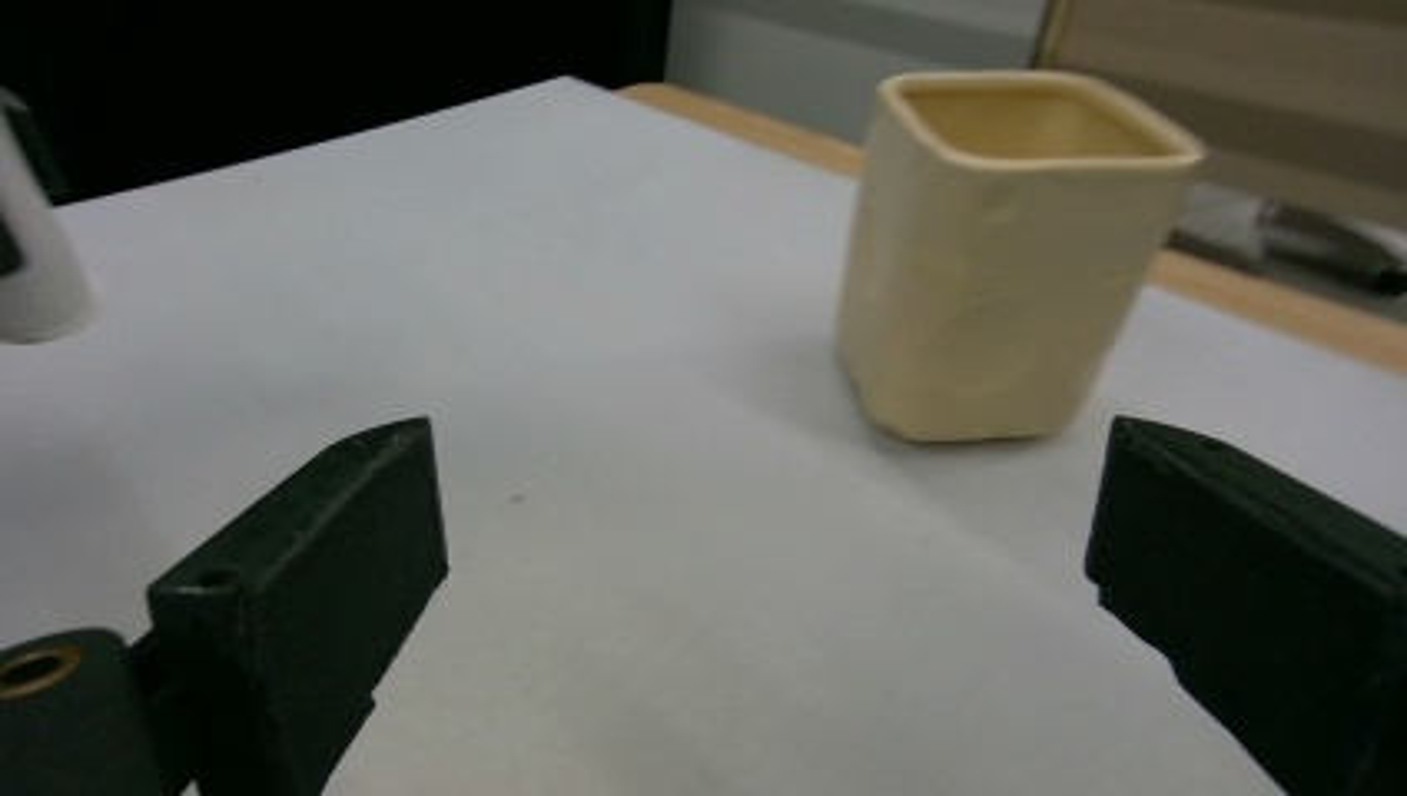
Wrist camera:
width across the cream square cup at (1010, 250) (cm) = 9
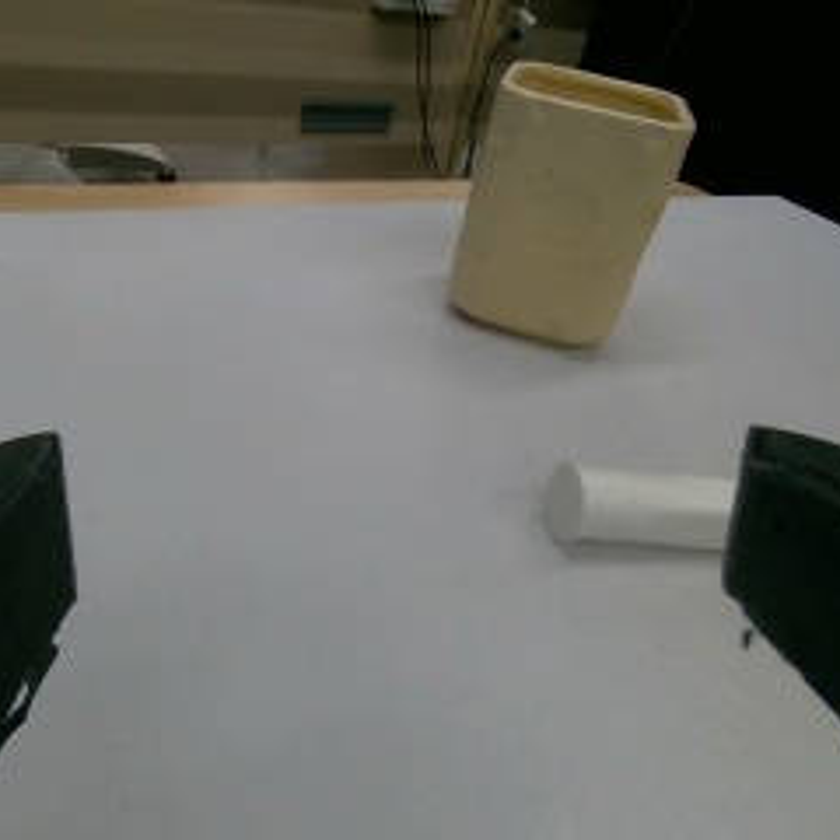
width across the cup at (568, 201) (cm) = 8
